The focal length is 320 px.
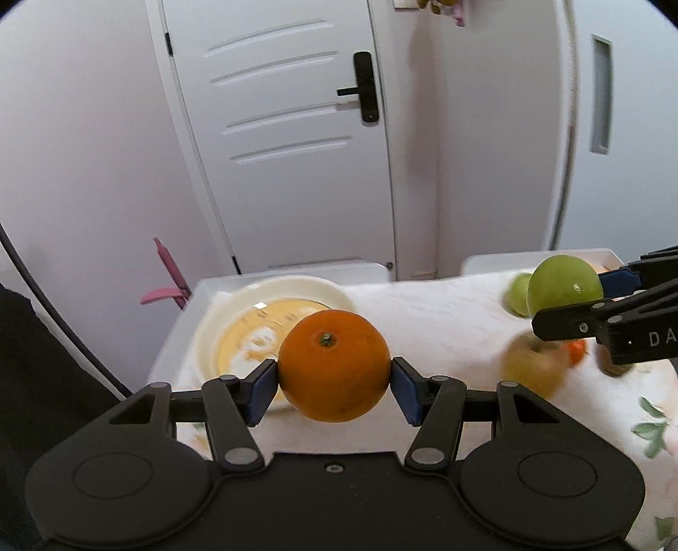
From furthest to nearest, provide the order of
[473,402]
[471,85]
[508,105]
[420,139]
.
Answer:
1. [420,139]
2. [471,85]
3. [508,105]
4. [473,402]

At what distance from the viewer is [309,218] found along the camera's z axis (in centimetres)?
131.8

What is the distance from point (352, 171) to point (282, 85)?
0.44 m

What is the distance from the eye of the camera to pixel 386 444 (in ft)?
0.86

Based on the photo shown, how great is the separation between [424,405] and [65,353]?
69.0 centimetres

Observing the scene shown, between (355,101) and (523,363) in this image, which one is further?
(355,101)

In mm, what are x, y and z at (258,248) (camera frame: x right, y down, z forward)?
(-353, -206, 1422)

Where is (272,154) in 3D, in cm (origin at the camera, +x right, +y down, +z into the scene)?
(-24.5, -54.3, 113.5)

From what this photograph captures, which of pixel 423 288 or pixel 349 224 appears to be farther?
pixel 349 224

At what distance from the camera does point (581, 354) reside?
0.26 meters

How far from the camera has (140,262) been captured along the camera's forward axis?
0.87 metres

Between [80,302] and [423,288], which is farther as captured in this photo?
[80,302]

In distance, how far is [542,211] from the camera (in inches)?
17.26

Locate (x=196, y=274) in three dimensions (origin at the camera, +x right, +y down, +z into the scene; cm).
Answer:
(-57.4, -8.0, 122.4)

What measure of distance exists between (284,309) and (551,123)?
19.15 inches

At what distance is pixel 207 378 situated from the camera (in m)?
0.31

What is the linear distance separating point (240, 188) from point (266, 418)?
44.76 inches

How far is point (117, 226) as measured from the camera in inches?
29.99

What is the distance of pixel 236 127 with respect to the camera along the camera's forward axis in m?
1.06

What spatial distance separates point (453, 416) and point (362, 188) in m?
1.23

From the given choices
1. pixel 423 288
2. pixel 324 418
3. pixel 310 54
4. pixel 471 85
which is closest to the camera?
pixel 324 418

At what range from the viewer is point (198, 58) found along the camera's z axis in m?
0.87

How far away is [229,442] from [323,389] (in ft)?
0.23
